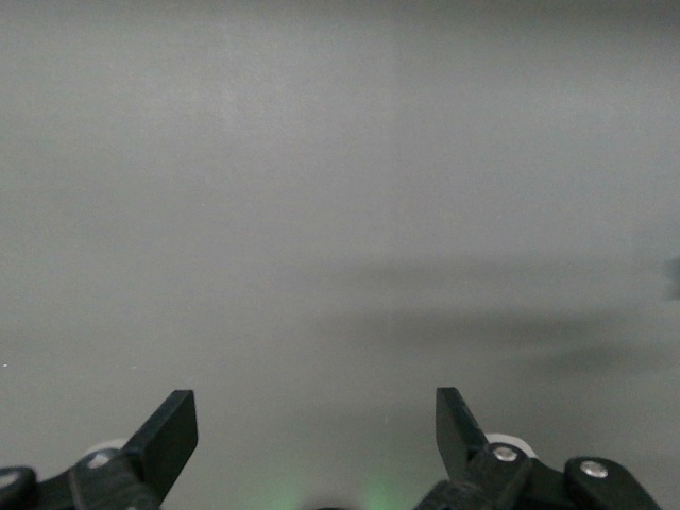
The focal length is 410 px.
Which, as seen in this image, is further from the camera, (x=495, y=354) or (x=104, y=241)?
(x=495, y=354)

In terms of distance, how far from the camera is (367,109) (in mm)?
536

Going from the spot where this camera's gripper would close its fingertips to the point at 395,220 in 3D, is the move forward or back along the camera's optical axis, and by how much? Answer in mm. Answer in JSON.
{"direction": "forward", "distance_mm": 406}

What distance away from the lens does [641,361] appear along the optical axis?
2.070 ft

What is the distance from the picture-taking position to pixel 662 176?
1.861 feet

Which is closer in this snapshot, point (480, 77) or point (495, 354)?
point (480, 77)

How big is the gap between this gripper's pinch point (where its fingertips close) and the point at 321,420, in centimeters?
51.0

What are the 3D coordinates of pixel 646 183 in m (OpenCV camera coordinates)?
(0.423, -0.106, 0.569)

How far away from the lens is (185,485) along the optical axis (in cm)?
65.8

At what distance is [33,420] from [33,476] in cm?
67.9

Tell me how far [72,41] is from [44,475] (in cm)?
64.1

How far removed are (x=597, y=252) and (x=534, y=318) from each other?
129 mm

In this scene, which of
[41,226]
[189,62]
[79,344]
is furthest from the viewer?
[79,344]

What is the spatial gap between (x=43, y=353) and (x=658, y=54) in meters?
0.942

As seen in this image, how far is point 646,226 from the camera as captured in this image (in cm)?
58.3

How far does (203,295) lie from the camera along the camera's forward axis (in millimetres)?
587

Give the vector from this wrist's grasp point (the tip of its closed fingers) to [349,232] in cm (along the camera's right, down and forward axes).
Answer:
(1.8, -10.0, 40.8)

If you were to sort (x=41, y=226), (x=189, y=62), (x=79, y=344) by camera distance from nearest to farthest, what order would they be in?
1. (x=189, y=62)
2. (x=41, y=226)
3. (x=79, y=344)

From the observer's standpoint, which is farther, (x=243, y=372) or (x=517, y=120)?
(x=243, y=372)

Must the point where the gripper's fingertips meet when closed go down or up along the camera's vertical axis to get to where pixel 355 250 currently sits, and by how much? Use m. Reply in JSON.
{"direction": "up", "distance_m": 0.075}

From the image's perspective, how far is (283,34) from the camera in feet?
1.681

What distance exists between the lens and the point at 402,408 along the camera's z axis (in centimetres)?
63.7

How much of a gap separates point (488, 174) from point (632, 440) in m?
0.502

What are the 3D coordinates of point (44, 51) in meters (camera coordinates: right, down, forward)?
(-0.372, -0.259, 0.509)

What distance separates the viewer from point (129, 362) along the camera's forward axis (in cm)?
60.7

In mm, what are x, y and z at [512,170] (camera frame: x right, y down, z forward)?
(231, -122, 560)

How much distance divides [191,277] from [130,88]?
0.258 metres
